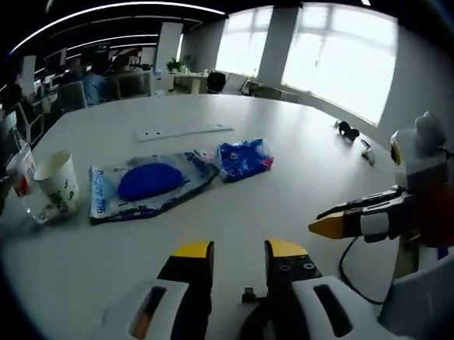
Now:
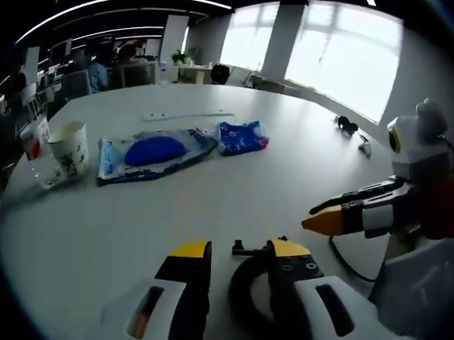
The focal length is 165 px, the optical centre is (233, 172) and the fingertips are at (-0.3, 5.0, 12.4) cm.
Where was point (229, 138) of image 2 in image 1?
[230, 161]
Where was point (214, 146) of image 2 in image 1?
[215, 174]
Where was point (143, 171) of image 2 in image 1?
[139, 208]
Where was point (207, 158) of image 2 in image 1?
[208, 188]
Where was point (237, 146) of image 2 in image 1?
[240, 171]
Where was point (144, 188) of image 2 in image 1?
[141, 226]
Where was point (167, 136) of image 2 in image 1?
[162, 163]
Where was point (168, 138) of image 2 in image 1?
[164, 166]
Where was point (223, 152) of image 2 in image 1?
[225, 178]
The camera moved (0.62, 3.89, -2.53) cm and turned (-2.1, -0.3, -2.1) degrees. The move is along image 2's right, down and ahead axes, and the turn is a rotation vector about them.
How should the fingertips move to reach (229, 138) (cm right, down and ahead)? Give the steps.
Same point in image 1: (230, 161)
Lens distortion: small
Without the rotation = (230, 161) rotated by (2.1, 0.3, 2.1) degrees = (231, 155)
Parallax in y = 155 − 138 = 17 px
Pixels from centre = 155 − 172 = -17 px
Depth = (focal length × move down − pixels from centre × move ahead) ÷ parallax = (165 × 3.89 − (-17) × (-2.53)) ÷ 17 = (641.85 − 43.01) ÷ 17 = 598.84 ÷ 17 = 35.2 cm
Right of the camera ≈ -0.9 cm
Down from the camera ≈ -7.4 cm
From the fingertips = (right, down, depth) − fingertips = (-0.9, -7.4, 35.2) − (-0.3, 5.0, 12.4) = (-0.6, -12.4, 22.8) cm
Would the fingertips close on that exact spot? no
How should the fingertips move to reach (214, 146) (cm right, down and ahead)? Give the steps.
Same point in image 1: (215, 174)
Lens distortion: small
Without the rotation = (215, 174) rotated by (2.1, 0.3, 2.1) degrees = (216, 167)
Parallax in y = 167 − 146 = 21 px
Pixels from centre = 167 − 172 = -5 px
Depth = (focal length × move down − pixels from centre × move ahead) ÷ parallax = (165 × 3.89 − (-5) × (-2.53)) ÷ 21 = (641.85 − 12.65) ÷ 21 = 629.2 ÷ 21 = 30.0 cm
Right of the camera = (x − centre x) × depth ÷ focal length = (214 − 233) × 30.0 ÷ 165 = -3.5 cm
Down from the camera = (y − centre y) × depth ÷ focal length = (146 − 172) × 30.0 ÷ 165 = -4.7 cm
From the fingertips = (right, down, depth) − fingertips = (-3.5, -4.7, 30.0) − (-0.3, 5.0, 12.4) = (-3.2, -9.7, 17.6) cm
Would the fingertips close on that exact spot? no
